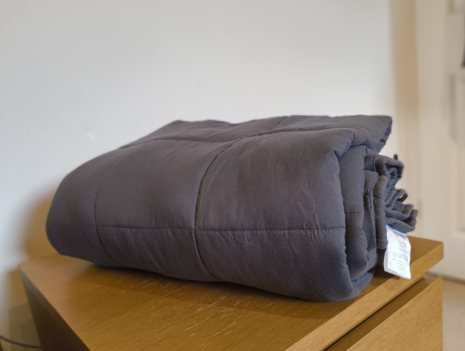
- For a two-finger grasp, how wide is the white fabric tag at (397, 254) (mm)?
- 33 mm
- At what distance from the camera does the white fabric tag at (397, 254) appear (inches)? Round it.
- 26 in
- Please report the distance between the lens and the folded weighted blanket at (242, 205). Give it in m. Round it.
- 0.60 m
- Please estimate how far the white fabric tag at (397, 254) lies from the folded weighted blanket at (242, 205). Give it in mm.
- 217 mm
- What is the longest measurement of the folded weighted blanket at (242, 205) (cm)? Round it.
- 45 cm
